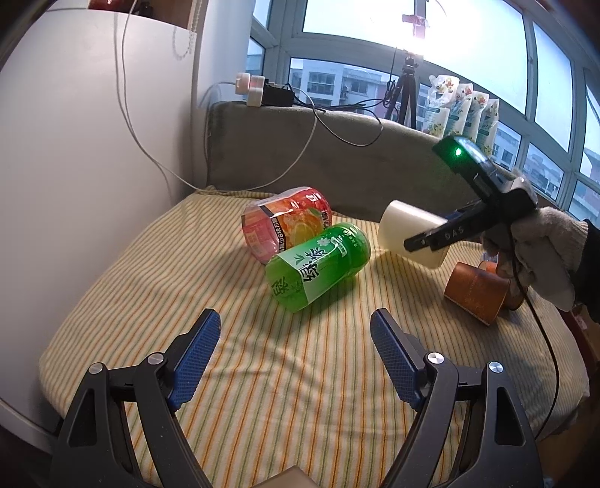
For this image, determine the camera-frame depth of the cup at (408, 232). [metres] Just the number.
0.276
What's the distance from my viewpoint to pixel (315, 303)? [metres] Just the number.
0.250
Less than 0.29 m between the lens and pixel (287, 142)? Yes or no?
no
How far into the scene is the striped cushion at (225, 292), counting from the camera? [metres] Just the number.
0.243
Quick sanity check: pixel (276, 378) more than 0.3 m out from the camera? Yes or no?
no
